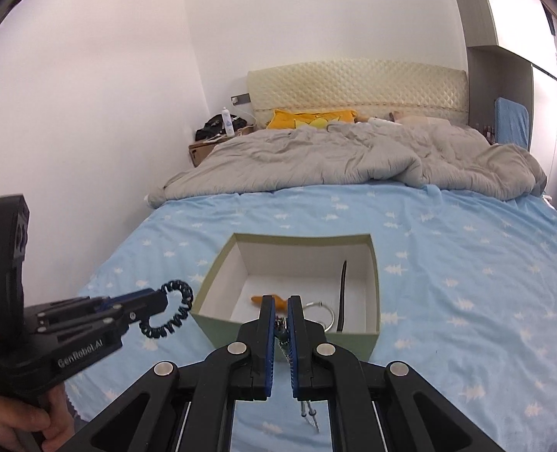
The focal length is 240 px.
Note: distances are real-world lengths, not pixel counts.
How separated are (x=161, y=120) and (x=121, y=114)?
362 millimetres

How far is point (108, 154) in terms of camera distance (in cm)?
100.6

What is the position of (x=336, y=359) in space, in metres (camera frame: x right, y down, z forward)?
(0.020, 0.045, 0.070)

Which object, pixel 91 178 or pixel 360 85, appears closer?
pixel 91 178

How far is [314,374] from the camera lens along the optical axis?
6.8cm

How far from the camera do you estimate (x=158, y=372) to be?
60mm

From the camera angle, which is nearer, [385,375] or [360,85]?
[385,375]

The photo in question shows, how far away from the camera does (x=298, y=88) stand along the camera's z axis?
1545 millimetres

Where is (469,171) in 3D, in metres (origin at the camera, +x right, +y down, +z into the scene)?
(0.638, -0.196, 0.585)

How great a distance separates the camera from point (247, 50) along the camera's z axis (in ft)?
4.975

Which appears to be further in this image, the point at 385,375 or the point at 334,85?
the point at 334,85

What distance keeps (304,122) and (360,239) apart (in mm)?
1264

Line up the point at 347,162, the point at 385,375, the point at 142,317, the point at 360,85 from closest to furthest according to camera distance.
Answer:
the point at 385,375, the point at 142,317, the point at 347,162, the point at 360,85

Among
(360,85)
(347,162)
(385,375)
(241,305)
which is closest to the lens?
(385,375)

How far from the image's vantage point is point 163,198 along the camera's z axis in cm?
86.7

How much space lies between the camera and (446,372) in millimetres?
226

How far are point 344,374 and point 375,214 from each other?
0.568 meters

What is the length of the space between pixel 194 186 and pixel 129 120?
0.785m

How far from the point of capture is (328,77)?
56.92 inches

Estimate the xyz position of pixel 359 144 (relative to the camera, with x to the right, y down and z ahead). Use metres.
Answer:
(0.355, -0.361, 0.956)

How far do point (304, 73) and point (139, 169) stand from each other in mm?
1312

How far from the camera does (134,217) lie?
1.223 metres

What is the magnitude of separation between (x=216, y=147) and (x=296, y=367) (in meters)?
1.365
